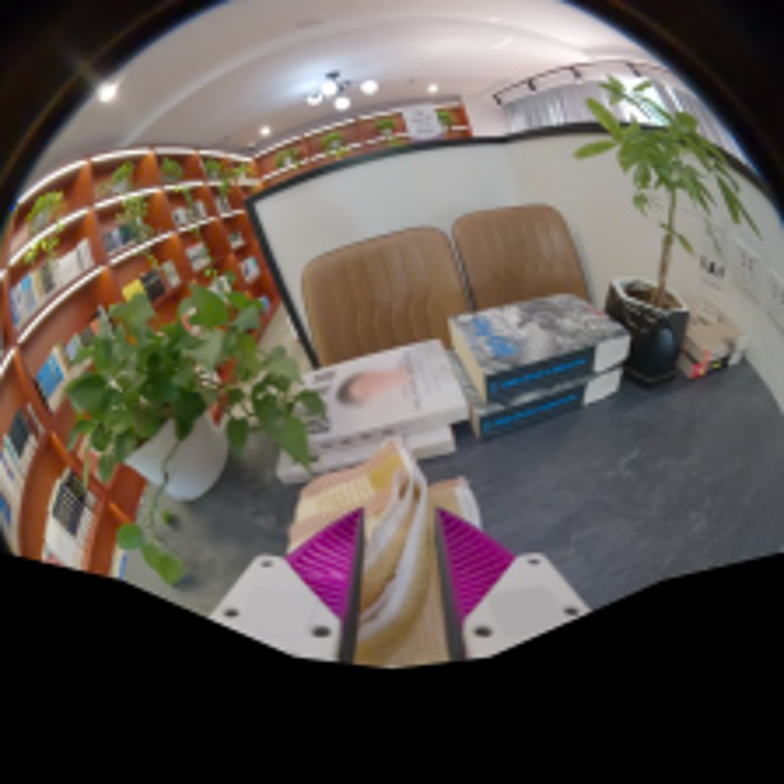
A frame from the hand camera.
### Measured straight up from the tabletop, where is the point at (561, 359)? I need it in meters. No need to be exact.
0.08 meters

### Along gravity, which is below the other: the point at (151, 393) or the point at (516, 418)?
the point at (516, 418)

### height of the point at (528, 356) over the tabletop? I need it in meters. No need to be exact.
0.08 meters

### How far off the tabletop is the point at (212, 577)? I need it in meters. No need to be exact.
0.00 meters

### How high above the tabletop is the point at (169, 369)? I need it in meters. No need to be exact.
0.19 meters

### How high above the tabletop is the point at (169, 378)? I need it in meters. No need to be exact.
0.18 meters

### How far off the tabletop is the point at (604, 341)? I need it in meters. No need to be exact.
0.08 meters

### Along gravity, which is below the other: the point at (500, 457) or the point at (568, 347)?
the point at (500, 457)

